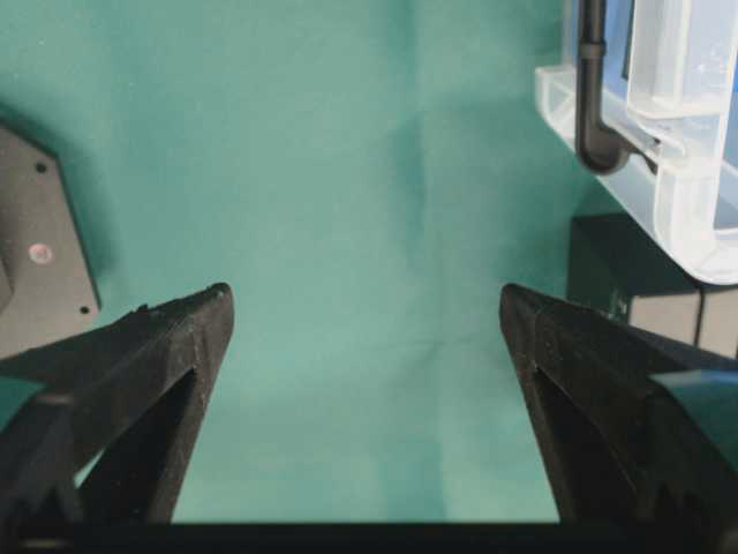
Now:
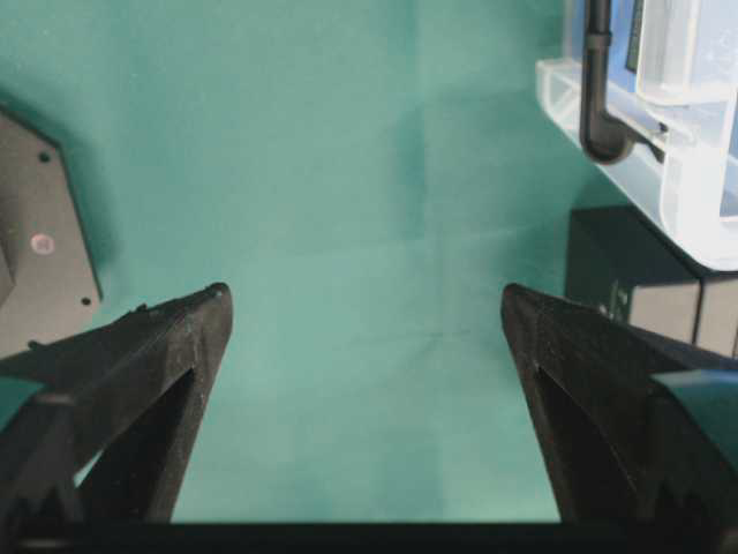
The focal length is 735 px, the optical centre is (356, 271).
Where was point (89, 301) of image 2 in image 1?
[88, 310]
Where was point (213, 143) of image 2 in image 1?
[211, 152]
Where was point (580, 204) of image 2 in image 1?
[580, 213]
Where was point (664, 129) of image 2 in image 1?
[657, 141]
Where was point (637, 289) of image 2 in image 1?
[636, 298]
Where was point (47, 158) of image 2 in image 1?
[44, 168]
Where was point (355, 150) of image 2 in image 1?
[353, 158]
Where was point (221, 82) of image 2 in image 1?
[218, 91]
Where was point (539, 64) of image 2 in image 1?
[537, 70]
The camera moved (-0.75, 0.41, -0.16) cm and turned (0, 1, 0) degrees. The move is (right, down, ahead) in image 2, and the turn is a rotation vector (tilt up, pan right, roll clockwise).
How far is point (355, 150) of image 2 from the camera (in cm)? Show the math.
In image 1: (353, 158)
Lens distortion: small
Without the rotation = (353, 158) rotated by (0, -1, 0) degrees = (340, 158)
Shift in x = 340 - 355 = -15 px
Pixels from centre = 340 - 356 = -16 px
Depth = (focal length * move right - pixels from centre * move ahead) / shift = (735 * (-0.75) - (-16) * (-0.16)) / (-15) = (-551.25 - 2.56) / (-15) = -553.81 / (-15) = 36.9 cm
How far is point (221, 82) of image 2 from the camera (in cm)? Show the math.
In image 1: (218, 91)
Lens distortion: small
Without the rotation = (218, 91) rotated by (0, -1, 0) degrees = (205, 90)
Shift in x = 205 - 221 = -16 px
Pixels from centre = 205 - 356 = -151 px
Depth = (focal length * move right - pixels from centre * move ahead) / shift = (735 * (-0.75) - (-151) * (-0.16)) / (-16) = (-551.25 - 24.16) / (-16) = -575.41 / (-16) = 36.0 cm
